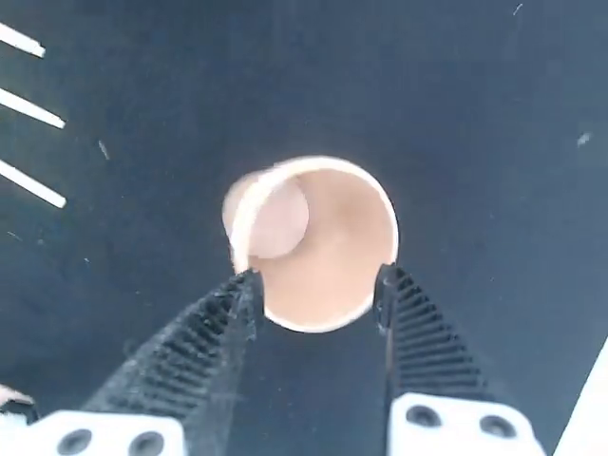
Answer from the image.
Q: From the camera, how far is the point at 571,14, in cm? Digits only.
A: 30.9
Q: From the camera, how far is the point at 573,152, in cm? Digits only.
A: 33.4
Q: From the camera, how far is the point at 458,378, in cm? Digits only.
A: 8.8
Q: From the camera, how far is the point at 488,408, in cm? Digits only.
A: 7.7
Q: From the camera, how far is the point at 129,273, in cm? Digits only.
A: 24.3
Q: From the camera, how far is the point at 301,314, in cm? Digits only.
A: 19.9
